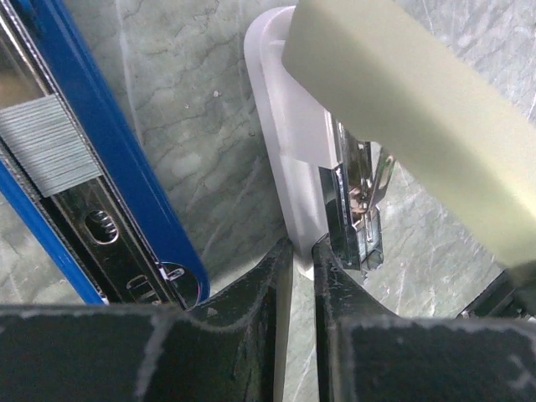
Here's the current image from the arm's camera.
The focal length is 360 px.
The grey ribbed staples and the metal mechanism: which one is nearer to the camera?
the grey ribbed staples

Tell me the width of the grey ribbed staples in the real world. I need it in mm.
around 13 millimetres

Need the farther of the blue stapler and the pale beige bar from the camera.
the blue stapler

